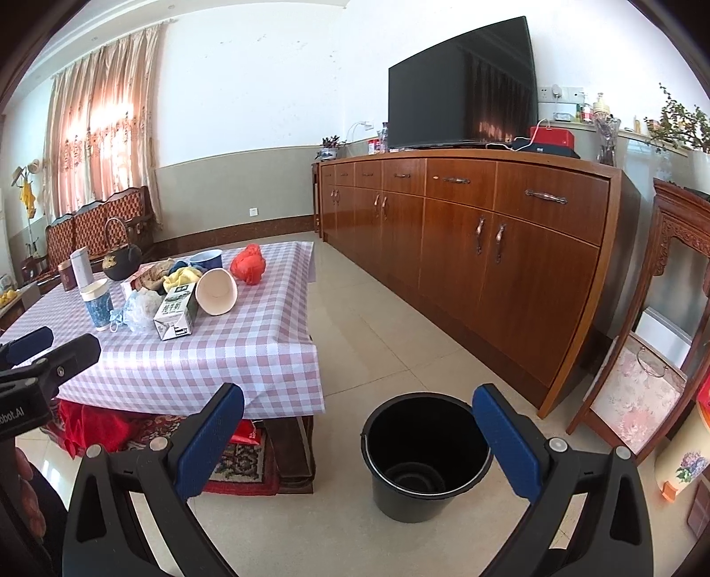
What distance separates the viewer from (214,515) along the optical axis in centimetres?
44.4

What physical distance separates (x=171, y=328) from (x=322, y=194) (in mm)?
2259

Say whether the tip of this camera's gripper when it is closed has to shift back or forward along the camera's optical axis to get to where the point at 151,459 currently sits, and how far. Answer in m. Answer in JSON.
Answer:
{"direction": "back", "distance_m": 0.077}

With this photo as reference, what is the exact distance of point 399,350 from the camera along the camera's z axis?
3.497 ft

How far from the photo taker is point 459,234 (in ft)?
3.110

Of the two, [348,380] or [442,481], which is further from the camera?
[348,380]

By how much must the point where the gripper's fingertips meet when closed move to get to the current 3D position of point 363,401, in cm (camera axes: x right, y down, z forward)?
(1.5, 26.6, 69.5)

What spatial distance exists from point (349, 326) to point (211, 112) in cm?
265.0

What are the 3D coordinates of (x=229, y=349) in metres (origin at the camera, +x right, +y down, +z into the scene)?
(-0.167, 0.056, 0.323)

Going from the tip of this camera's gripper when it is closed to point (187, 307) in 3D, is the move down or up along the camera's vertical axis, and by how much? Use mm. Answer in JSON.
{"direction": "up", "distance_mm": 34}

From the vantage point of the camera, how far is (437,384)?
886mm

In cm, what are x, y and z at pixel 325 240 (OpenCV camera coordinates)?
(-30.4, -62.1, 251.8)

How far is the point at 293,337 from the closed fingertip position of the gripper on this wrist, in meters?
0.254

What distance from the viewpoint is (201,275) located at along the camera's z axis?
467 millimetres

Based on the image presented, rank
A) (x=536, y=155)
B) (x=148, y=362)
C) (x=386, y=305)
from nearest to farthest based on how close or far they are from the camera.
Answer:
(x=148, y=362)
(x=536, y=155)
(x=386, y=305)

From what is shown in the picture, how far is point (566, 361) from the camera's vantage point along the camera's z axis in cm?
60.4

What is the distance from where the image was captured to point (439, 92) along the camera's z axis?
42.60 inches

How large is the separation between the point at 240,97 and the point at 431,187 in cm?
247.0

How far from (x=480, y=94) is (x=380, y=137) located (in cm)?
106.5

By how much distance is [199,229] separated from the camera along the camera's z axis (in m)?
2.488

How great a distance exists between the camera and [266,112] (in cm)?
220.8

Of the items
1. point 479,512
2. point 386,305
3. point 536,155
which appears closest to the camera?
point 479,512

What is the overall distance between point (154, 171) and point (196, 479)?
3.176 metres

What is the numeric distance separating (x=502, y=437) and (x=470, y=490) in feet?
2.135

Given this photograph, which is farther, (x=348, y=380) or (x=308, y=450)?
(x=348, y=380)

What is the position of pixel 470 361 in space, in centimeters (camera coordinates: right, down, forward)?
(43.8, 21.4, 98.5)

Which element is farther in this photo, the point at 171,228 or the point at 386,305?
the point at 171,228
